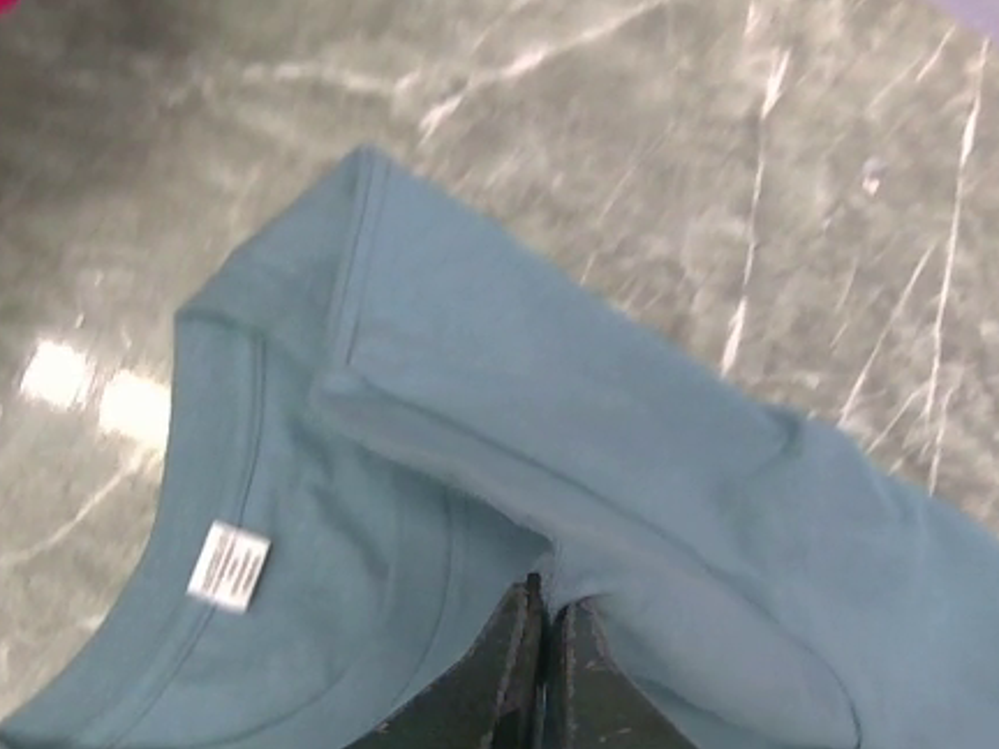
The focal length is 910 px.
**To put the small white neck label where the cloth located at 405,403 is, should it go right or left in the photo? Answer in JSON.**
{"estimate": "right"}

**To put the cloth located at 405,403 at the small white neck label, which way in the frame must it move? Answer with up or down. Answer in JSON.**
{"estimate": "down"}

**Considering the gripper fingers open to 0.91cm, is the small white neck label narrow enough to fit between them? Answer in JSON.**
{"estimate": false}

